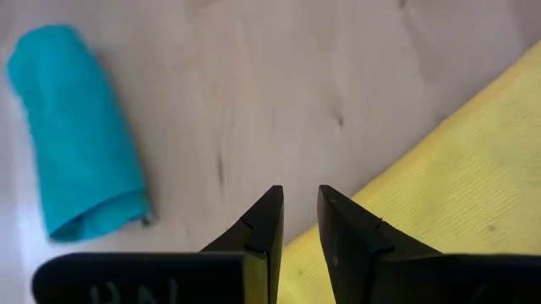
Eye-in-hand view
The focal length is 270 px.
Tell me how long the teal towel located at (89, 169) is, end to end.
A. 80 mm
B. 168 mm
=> B. 168 mm
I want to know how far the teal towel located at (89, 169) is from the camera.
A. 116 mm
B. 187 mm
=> B. 187 mm
